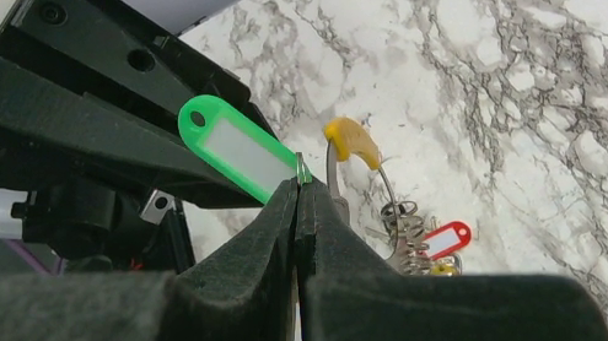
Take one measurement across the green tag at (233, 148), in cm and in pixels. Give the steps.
Physical size ≈ 1.9 cm
Endpoints: (218, 169), (252, 123)
Size in pixels = √((252 - 218)² + (169 - 123)²) = 57 px
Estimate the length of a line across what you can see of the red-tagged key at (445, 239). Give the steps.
Physical size ≈ 3.9 cm
Endpoints: (427, 248), (470, 229)
Size in pixels = √((470 - 427)² + (248 - 229)²) = 47 px
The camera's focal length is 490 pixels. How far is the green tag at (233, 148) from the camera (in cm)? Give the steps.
Depth = focal length · physical size / size in pixels = 490 · 1.9 / 57 = 16.3 cm
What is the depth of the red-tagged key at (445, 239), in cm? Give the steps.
Depth = focal length · physical size / size in pixels = 490 · 3.9 / 47 = 40.7 cm
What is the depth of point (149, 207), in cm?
22.2
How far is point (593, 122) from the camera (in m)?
0.405
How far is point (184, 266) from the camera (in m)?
0.473
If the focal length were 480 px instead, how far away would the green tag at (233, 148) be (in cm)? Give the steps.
Depth = focal length · physical size / size in pixels = 480 · 1.9 / 57 = 16.0 cm
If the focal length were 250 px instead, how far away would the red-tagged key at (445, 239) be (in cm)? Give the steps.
Depth = focal length · physical size / size in pixels = 250 · 3.9 / 47 = 20.7 cm
